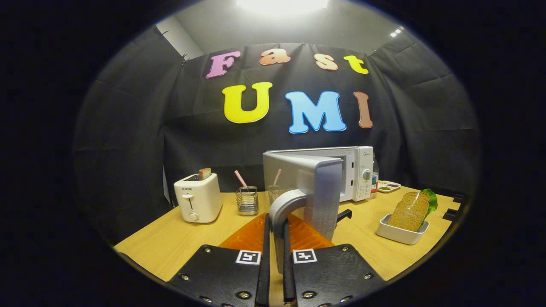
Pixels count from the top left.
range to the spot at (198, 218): 14.4 in
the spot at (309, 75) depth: 29.9 in
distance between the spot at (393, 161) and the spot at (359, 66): 36.4 in
